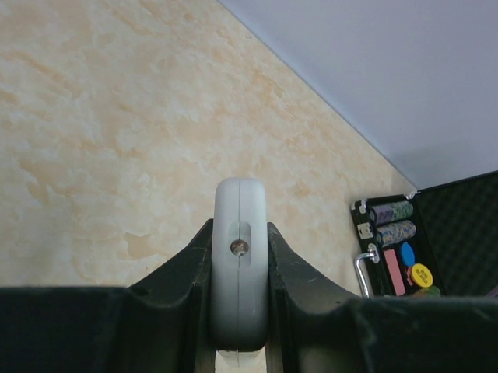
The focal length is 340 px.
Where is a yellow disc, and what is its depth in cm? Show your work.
Position in the image: (420, 273)
Edges: (412, 266), (431, 285)
Size in the image = √((431 - 412)² + (285 - 266)²) = 27 px
Physical size ≈ 5.5 cm
Depth = focal length × physical size / size in the image = 340 × 5.5 / 27 = 69.3 cm
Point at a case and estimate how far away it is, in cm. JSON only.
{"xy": [475, 242], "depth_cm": 72.3}
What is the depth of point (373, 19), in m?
0.600
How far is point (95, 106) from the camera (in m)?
0.389
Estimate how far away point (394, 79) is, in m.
0.694
